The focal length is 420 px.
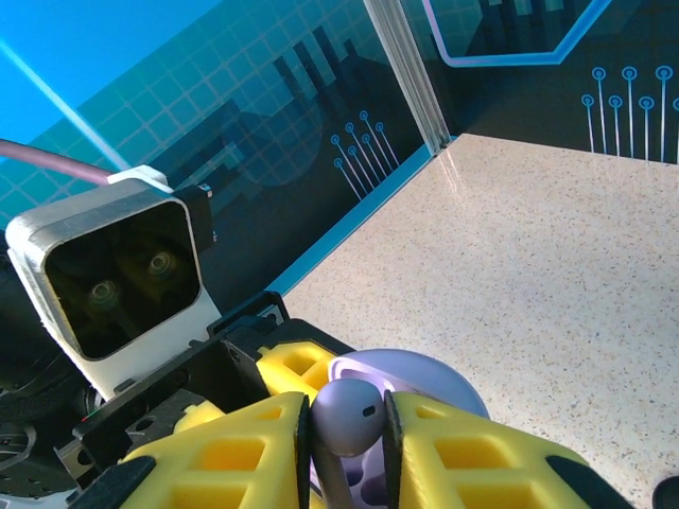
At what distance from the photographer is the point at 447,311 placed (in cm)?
54.4

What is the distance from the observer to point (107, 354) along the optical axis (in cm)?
12.5

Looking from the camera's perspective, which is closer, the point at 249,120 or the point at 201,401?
the point at 201,401

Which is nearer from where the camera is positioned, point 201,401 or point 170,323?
point 201,401

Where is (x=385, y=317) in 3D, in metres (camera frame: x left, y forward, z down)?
(-0.063, 0.588, 0.083)

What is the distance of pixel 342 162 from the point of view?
79.3 cm

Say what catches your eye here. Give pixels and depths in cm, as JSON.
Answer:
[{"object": "lilac earbud", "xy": [347, 416], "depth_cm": 8.2}]

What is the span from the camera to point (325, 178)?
0.79 m

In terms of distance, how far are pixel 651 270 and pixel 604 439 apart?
20.0cm

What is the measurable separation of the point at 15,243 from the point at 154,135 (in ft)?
1.88

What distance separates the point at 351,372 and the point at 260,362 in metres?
0.04

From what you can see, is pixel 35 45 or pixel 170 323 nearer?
pixel 170 323

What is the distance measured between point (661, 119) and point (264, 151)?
0.56 metres

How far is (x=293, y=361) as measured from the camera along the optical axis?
14.0 cm

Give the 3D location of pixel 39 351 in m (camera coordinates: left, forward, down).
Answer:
(0.131, 0.178, 0.040)

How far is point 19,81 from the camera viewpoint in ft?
1.69

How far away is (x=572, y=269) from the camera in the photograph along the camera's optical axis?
0.50 metres

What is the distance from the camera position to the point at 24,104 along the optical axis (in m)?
0.53
